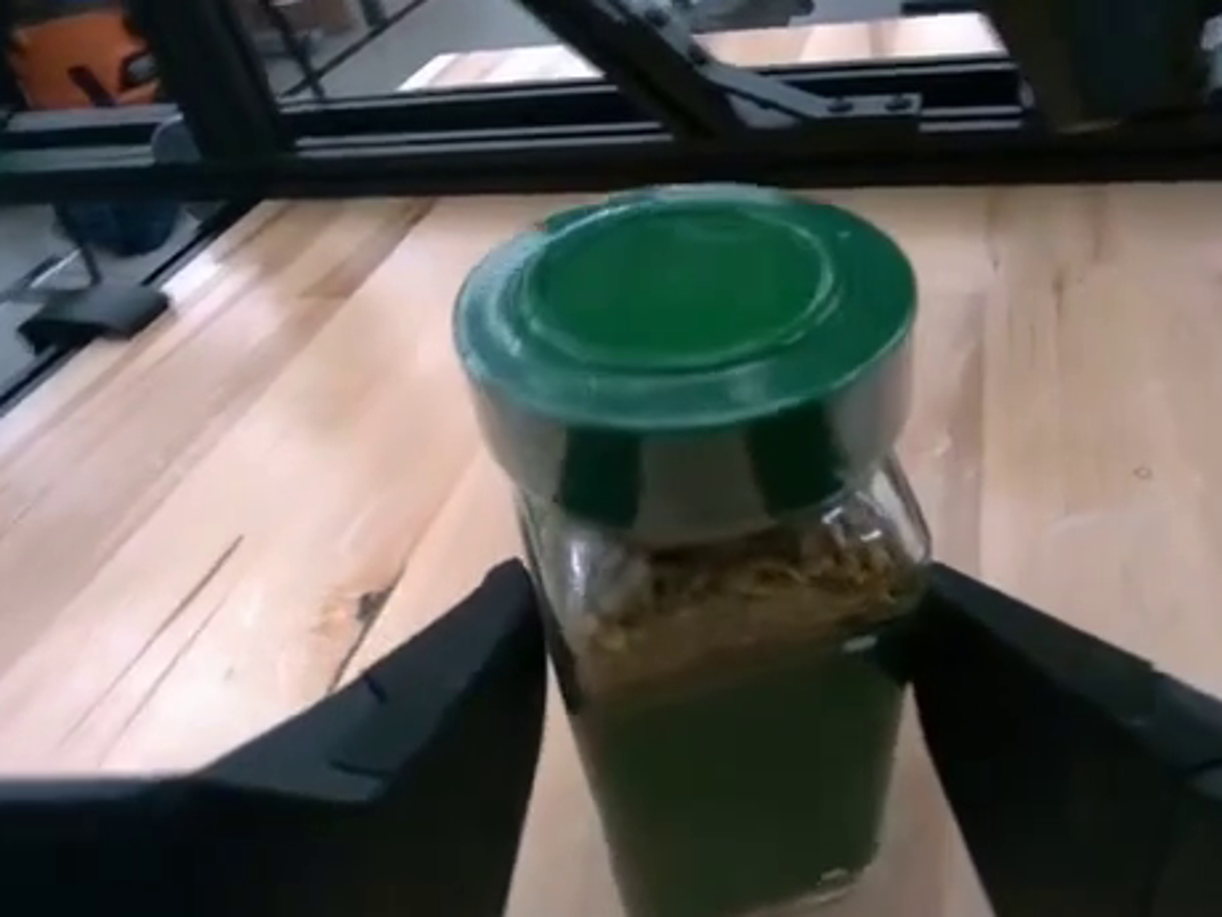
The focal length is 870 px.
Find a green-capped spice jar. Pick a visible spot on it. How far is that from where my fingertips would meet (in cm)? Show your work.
Where the fingertips would meet: at (728, 617), depth ~ 10.9 cm
Green-capped spice jar: at (684, 325), depth ~ 7.9 cm
Ahead = object depth - fingertip depth = 7.9 - 10.9 = -3.0 cm
Right of the fingertips ~ -0.7 cm
Down from the fingertips ~ -3.1 cm
Distance = sqrt(ahead**2 + right**2 + down**2) = sqrt((-3.0)**2 + (-0.7)**2 + (-3.1)**2) = 4.4 cm
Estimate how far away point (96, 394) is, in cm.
29.6
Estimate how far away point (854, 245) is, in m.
0.08
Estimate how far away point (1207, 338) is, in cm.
22.5
